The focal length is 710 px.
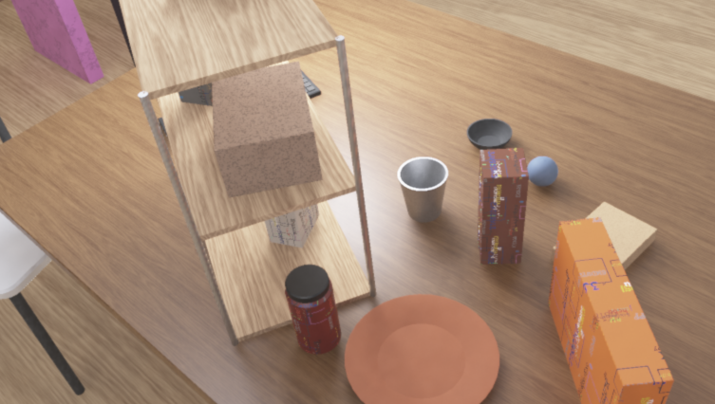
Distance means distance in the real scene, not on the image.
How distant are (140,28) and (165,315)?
51.2 centimetres

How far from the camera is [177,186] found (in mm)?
906

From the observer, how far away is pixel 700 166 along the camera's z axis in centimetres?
134.7

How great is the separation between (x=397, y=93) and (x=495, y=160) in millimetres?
548

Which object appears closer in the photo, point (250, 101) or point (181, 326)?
point (250, 101)

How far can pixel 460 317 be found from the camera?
1134 mm

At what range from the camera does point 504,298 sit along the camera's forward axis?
1169 millimetres

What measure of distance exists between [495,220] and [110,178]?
2.713 ft

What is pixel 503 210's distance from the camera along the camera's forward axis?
1.131m

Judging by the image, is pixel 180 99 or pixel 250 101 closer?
pixel 250 101

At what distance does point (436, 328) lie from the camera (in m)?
1.133

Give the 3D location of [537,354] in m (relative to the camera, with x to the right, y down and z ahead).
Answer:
(0.275, 0.232, 1.087)

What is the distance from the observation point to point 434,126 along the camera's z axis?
1.512m

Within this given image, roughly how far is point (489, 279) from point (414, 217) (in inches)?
7.49

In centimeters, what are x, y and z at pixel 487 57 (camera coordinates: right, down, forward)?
(30.8, -34.3, 168.2)

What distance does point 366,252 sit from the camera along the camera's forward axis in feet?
3.673

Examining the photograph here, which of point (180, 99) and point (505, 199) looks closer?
point (505, 199)
